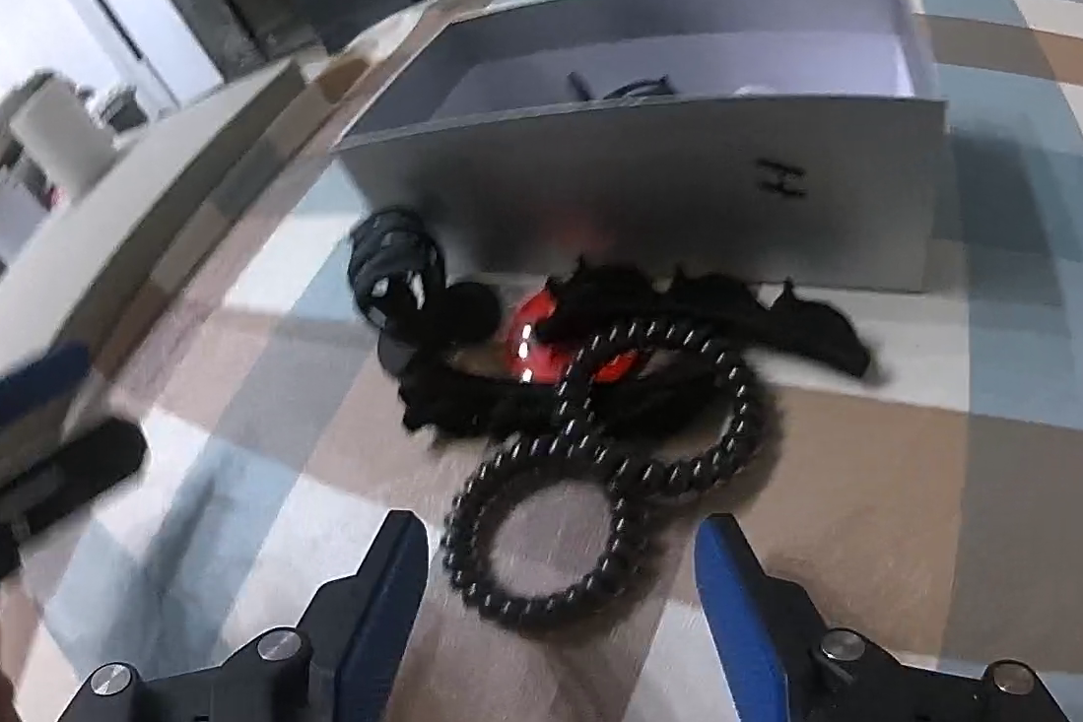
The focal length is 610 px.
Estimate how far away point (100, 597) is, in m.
0.186
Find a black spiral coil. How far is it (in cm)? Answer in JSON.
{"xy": [632, 482], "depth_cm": 13.9}
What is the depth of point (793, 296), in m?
0.152
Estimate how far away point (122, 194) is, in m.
0.357
